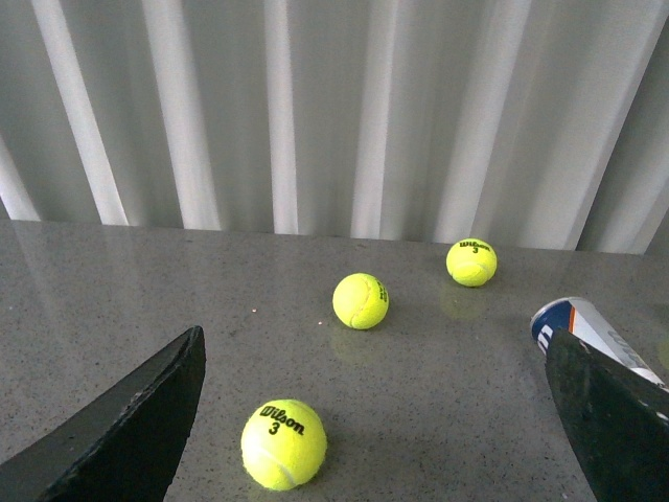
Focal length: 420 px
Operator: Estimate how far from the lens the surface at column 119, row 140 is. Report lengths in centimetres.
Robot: 63.7
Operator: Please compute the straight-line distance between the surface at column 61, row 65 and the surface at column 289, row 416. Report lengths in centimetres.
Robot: 56.5
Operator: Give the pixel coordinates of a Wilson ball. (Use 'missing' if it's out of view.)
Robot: column 283, row 445
